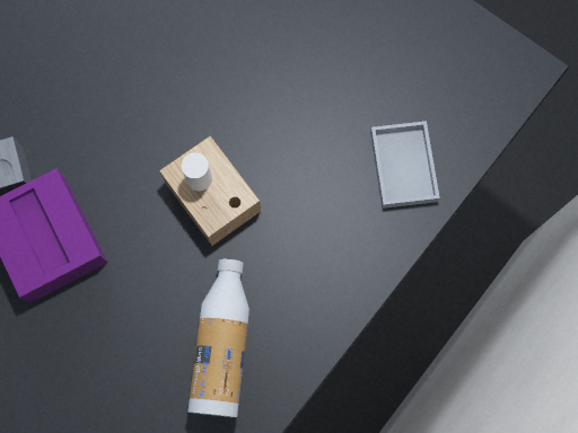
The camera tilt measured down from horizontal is 75 degrees.
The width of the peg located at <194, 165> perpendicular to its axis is 3 cm.
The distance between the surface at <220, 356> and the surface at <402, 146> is 35 cm.
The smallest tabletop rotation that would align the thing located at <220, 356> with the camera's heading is 6 degrees.
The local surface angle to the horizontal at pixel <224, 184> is 0 degrees.
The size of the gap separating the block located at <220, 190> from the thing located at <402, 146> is 15 cm.
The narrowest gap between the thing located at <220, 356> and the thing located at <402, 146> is 19 cm.
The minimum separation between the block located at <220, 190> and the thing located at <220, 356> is 3 cm.
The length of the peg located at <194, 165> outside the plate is 5 cm.
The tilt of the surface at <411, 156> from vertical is 90 degrees.
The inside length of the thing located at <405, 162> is 9 cm.
